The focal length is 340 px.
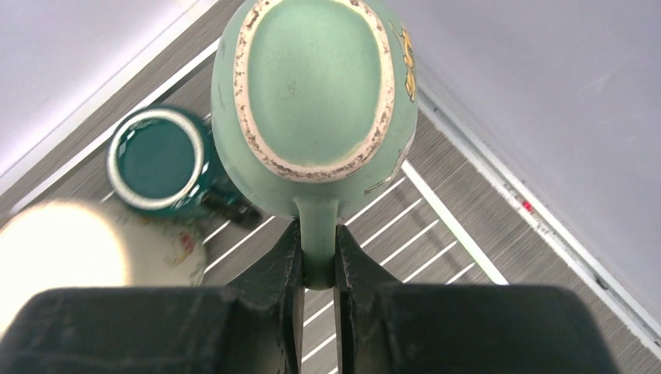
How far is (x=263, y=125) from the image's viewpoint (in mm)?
89

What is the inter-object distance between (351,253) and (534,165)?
0.300 m

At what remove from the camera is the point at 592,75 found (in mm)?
205

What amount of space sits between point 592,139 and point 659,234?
98 mm

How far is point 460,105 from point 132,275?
0.330m

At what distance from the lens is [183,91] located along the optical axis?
37.9 cm

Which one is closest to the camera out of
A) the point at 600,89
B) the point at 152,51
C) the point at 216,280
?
the point at 600,89

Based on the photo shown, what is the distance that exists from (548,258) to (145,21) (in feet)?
1.639

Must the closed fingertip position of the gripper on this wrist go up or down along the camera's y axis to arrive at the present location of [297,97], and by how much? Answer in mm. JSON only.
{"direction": "up", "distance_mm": 42}

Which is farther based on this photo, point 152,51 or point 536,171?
point 152,51

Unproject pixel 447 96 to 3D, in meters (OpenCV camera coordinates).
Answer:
(0.128, -0.101, 0.356)

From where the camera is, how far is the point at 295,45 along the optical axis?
86 mm

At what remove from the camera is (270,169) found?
0.304ft

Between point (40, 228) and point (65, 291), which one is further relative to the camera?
point (40, 228)

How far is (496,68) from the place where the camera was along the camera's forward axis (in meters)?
0.272

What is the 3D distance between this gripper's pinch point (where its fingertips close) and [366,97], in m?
0.074

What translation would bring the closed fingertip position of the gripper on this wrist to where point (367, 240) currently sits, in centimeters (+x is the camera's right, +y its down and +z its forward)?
(4.5, 3.2, 19.5)

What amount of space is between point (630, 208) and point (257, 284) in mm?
314

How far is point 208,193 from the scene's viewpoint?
0.243 meters

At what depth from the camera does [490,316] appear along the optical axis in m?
0.032

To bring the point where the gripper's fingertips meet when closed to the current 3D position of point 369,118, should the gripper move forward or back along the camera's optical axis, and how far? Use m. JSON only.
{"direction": "back", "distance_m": 0.057}

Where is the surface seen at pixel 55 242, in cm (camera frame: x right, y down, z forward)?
(-16.8, 3.2, 20.7)

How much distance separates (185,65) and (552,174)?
0.402 metres

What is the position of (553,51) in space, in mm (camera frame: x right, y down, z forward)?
(146, -90, 215)

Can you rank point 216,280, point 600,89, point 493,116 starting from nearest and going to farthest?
point 600,89, point 493,116, point 216,280

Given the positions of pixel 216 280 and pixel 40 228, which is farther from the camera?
pixel 216 280

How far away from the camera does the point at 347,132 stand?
0.092 metres
